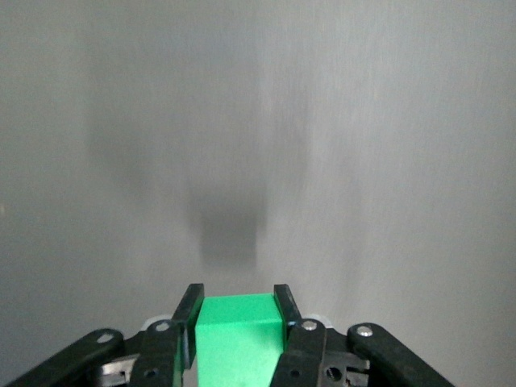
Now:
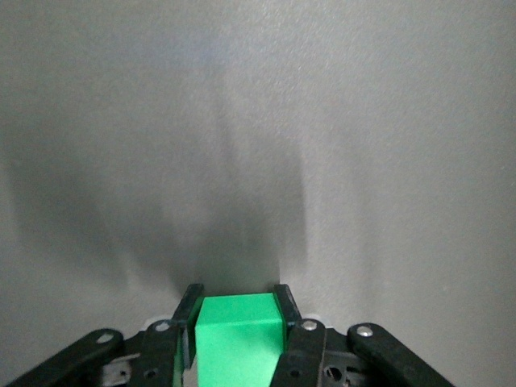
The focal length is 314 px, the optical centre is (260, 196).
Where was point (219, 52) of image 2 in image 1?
[281, 275]
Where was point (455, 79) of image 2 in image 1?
[457, 310]
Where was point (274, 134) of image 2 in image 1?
hidden
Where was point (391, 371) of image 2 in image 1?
on the gripper
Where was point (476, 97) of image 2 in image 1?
[474, 325]
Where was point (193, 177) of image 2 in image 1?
hidden
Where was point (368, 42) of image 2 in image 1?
[391, 278]
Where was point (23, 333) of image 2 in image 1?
out of view
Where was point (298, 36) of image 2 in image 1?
[339, 270]
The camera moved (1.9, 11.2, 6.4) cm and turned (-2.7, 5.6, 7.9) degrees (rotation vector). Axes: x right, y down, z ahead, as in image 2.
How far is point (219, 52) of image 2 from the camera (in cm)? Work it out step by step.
Same point in image 1: (281, 275)
Lens distortion: small
Corrected for the turn = (281, 275) rotated by (2.7, -5.6, -7.9) degrees = (260, 258)
Disparity in y = 258 - 52 = 206 px
Pixels from centre = 258 - 196 = 62 px
Depth = (focal length × move down - pixels from centre × move ahead) / disparity = (314 × 11.2 - 62 × 6.4) / 206 = (3516.8 - 396.8) / 206 = 3120 / 206 = 15.1 cm
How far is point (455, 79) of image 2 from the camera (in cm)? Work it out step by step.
Same point in image 1: (457, 310)
Lens distortion: small
Corrected for the turn = (457, 310) rotated by (2.7, -5.6, -7.9) degrees = (426, 264)
Disparity in y = 264 - 79 = 185 px
Pixels from centre = 264 - 196 = 68 px
Depth = (focal length × move down - pixels from centre × move ahead) / disparity = (314 × 11.2 - 68 × 6.4) / 185 = (3516.8 - 435.2) / 185 = 3081.6 / 185 = 16.7 cm
